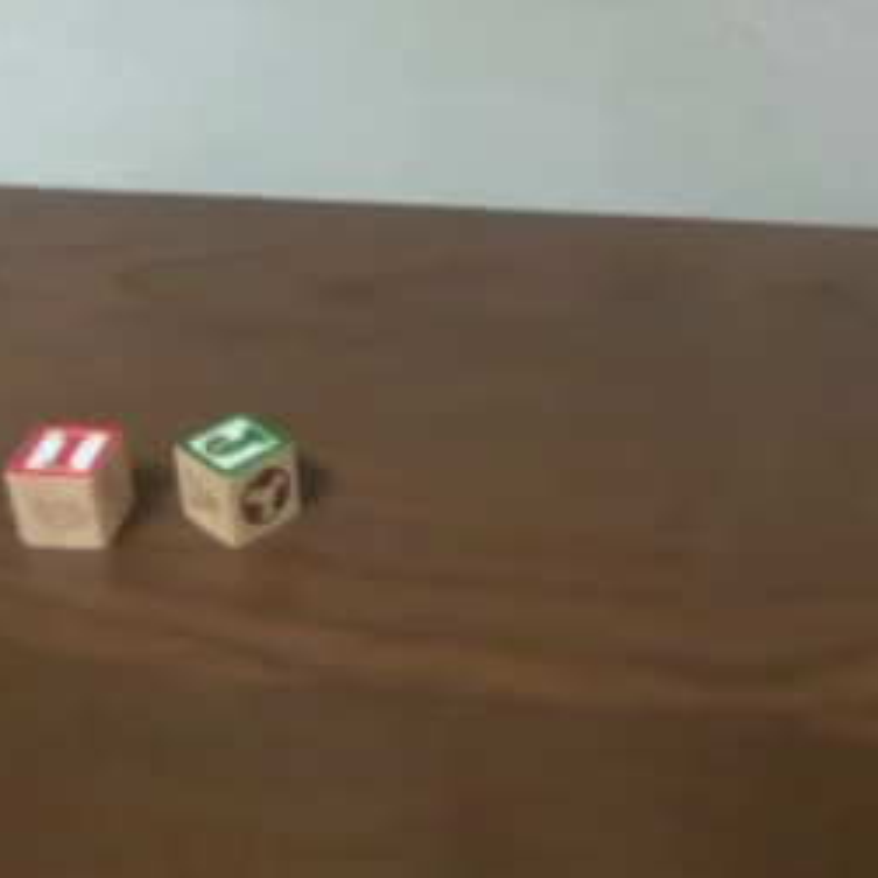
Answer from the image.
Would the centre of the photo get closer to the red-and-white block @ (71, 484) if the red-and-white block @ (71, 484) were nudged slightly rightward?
yes

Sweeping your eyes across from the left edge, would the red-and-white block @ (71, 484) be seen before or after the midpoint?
before

